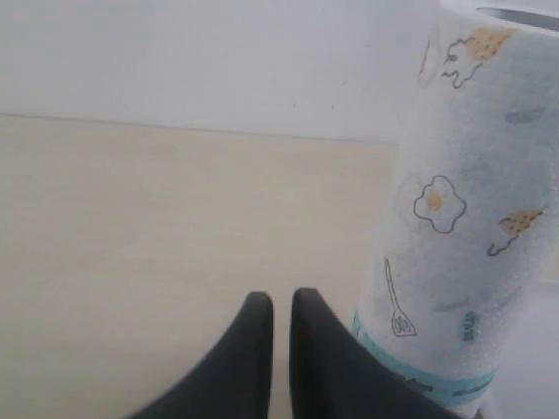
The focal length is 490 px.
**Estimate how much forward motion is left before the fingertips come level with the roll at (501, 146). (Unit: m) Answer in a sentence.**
Ignoring sideways offset, the roll at (501, 146) is ahead of the fingertips along the tool axis by 0.083 meters.

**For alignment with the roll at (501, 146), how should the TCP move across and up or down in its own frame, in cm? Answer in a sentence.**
The in-plane displacement from the gripper axis to the roll at (501, 146) amounts to 8.1 centimeters to the right and 3.1 centimeters up.

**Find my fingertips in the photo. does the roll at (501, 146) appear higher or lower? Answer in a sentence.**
In the photo, the roll at (501, 146) appears higher than the fingertips.

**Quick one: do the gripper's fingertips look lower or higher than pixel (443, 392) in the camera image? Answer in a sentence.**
The gripper's fingertips are higher in the camera image.

